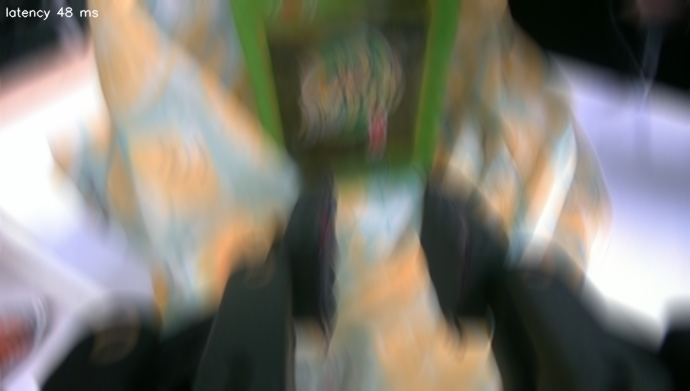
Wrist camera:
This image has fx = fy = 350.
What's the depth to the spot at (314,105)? 185 millimetres from the camera.
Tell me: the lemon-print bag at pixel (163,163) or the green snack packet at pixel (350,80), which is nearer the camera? That would be the lemon-print bag.
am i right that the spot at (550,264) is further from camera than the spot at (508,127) no
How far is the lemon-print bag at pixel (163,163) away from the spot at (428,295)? Around 119 millimetres.
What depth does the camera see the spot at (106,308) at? Looks like 150 millimetres.
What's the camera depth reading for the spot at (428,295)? Close to 157 millimetres.
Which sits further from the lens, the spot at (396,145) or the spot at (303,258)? The spot at (396,145) sits farther back.
